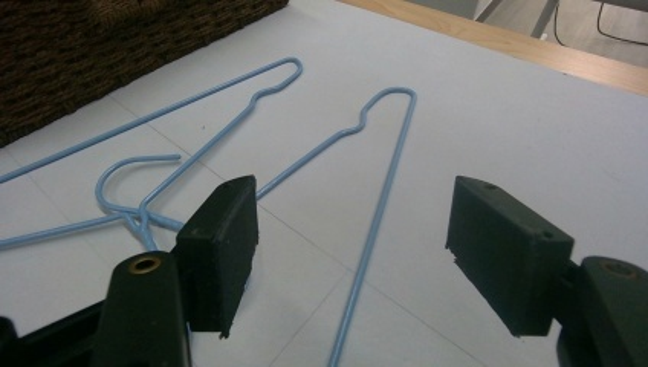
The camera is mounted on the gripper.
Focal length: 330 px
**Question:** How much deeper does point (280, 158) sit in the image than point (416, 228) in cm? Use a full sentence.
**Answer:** Seen from the camera, point (280, 158) lies further off than point (416, 228) by about 4.3 centimeters.

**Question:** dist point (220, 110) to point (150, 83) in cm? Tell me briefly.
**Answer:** Straight-line distance, point (220, 110) to point (150, 83): 9.0 centimeters.

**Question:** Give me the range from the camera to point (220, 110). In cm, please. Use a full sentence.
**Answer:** Seen from the camera, point (220, 110) lies at a depth of 30.2 centimeters.

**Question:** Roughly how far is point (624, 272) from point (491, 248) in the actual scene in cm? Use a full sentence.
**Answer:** The segment joining point (624, 272) and point (491, 248) has a length of 2.5 centimeters.

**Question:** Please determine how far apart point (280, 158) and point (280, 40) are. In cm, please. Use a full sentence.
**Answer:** The 3D distance between point (280, 158) and point (280, 40) comes to 18.2 centimeters.

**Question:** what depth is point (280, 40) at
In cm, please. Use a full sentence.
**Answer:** From the lens, point (280, 40) is about 37.7 centimeters away.

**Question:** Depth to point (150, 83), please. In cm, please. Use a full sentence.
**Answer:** By my estimate, point (150, 83) is 32.9 centimeters from the camera.

